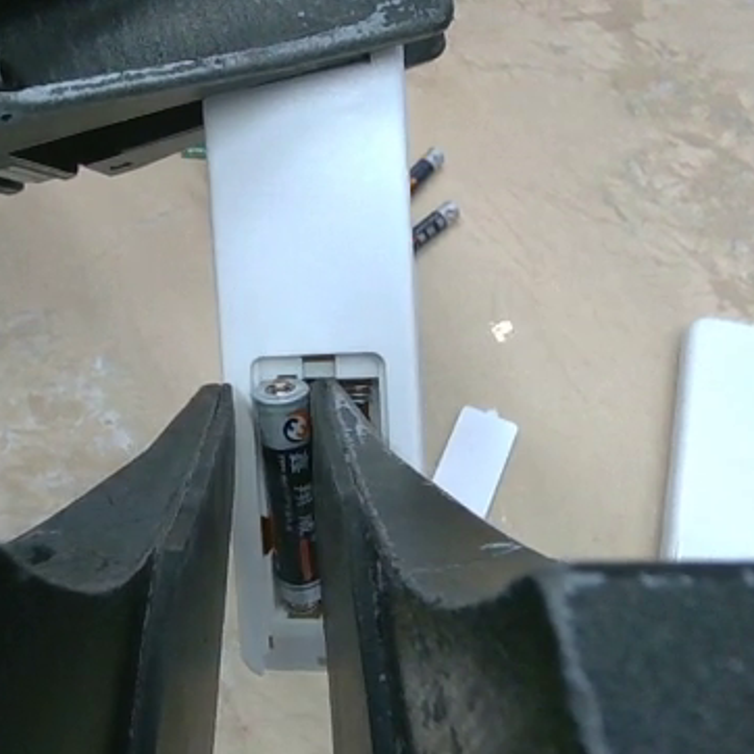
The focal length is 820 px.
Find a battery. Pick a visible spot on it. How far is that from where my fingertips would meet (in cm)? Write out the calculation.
Where the fingertips would meet: at (269, 403), depth ~ 14.9 cm
Battery: at (282, 400), depth ~ 14.0 cm
Forward = object depth - fingertip depth = 14.0 - 14.9 = -0.9 cm
Right of the fingertips ~ 0.2 cm
Down from the fingertips ~ -0.1 cm
Straight-line distance = sqrt(forward**2 + right**2 + down**2) = sqrt((-0.9)**2 + 0.2**2 + (-0.1)**2) = 0.9 cm
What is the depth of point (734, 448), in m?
0.303
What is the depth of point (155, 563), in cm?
7.0
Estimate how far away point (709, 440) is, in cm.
30.6
